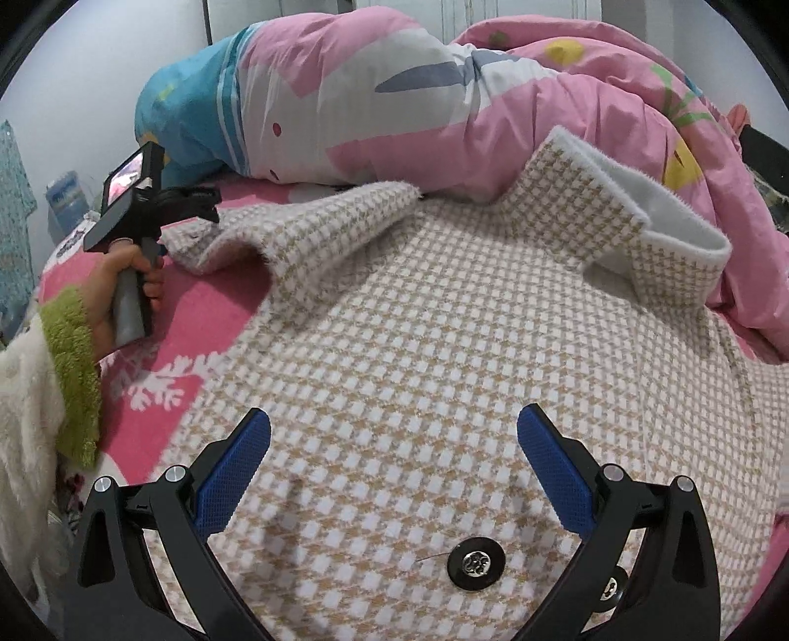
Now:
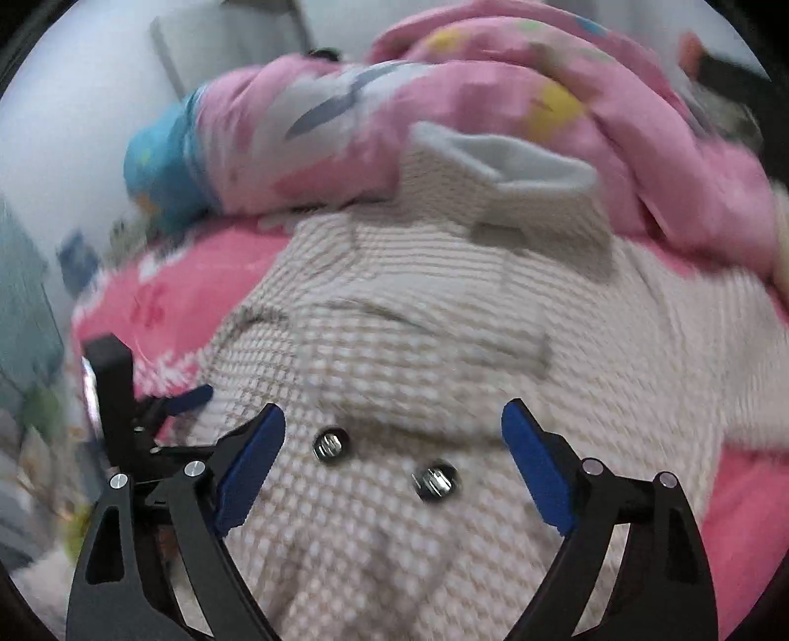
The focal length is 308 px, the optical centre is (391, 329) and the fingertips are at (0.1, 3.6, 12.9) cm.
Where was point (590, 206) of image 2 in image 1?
[714, 276]
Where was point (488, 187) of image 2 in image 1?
[630, 227]
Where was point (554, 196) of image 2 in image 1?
[690, 258]
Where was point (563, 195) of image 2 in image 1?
[700, 260]
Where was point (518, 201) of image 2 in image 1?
[651, 252]
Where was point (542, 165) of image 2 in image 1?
[684, 221]
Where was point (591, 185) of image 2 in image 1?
[726, 256]
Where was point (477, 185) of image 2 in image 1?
[619, 221]
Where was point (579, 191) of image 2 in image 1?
[715, 259]
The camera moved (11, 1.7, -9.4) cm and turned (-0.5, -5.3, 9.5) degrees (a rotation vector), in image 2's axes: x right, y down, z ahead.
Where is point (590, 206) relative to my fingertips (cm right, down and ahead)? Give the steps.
In image 1: (714, 276)
Lens distortion: too large to triangulate
Estimated depth ≈ 23.0 cm
Right of the camera ≈ 18.9 cm
Down from the camera ≈ -11.7 cm
From the fingertips = (right, down, depth) - fingertips = (18.9, -11.7, 23.0) - (0.1, 3.6, 12.9) = (18.8, -15.3, 10.1) cm
Between the fingers? no
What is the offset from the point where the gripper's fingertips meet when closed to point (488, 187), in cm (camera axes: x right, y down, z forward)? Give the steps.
In image 1: (630, 227)
Lens distortion: too large to triangulate
Estimated depth ≈ 27.3 cm
Right of the camera ≈ 9.7 cm
Down from the camera ≈ -14.1 cm
From the fingertips = (right, down, depth) - fingertips = (9.7, -14.1, 27.3) - (0.1, 3.6, 12.9) = (9.6, -17.7, 14.4) cm
Between the fingers? no
